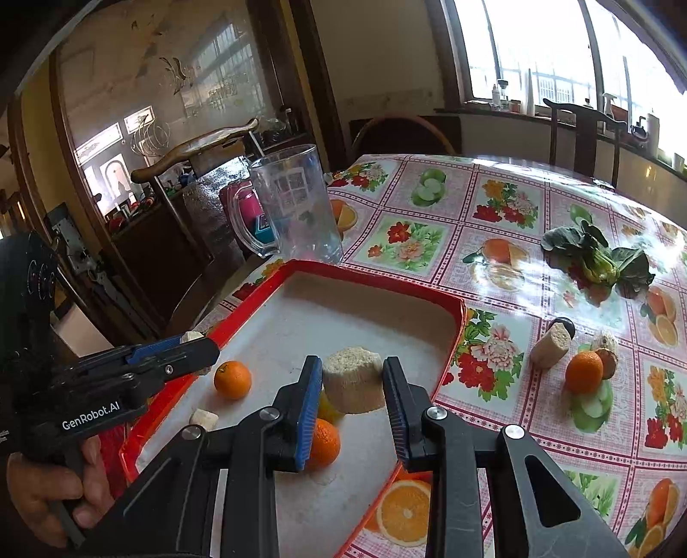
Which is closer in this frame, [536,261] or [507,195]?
[536,261]

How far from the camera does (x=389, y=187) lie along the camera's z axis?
1.298 feet

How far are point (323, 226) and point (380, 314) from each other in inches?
4.87

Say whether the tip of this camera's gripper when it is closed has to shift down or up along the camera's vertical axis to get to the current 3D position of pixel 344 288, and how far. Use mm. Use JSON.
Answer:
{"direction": "up", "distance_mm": 44}

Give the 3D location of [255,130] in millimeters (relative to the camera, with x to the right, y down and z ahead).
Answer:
(-316, -552, 716)

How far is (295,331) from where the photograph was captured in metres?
0.258

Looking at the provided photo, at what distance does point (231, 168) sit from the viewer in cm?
63.2

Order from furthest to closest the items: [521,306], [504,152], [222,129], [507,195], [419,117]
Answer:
[419,117], [504,152], [222,129], [507,195], [521,306]

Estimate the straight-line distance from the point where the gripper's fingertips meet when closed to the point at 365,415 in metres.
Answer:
0.075

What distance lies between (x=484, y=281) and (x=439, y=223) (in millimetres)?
118

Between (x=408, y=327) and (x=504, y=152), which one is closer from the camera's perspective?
(x=408, y=327)

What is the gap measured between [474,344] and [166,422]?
0.299 meters

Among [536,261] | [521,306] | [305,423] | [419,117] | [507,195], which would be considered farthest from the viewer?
[419,117]

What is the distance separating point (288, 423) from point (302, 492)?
0.118 meters

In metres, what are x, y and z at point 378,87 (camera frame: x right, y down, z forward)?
(0.181, -1.318, 1.283)

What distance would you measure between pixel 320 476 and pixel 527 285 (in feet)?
0.870

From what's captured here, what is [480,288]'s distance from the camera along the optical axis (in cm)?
25.3

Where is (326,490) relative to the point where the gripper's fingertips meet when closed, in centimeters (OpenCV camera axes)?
(-1.7, 9.6, 1.4)

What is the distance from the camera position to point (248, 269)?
0.380 metres

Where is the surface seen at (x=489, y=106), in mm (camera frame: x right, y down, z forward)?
(761, -1032, 1016)

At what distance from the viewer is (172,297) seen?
3.429 feet

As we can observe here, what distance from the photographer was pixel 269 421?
0.244 ft

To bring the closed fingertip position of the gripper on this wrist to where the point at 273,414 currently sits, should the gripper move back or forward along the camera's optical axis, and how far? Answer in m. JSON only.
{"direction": "back", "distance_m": 0.051}

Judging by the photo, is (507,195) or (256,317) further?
(507,195)

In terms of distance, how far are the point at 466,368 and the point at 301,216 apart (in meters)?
0.225

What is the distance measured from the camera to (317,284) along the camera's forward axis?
293 mm

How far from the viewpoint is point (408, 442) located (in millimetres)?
71
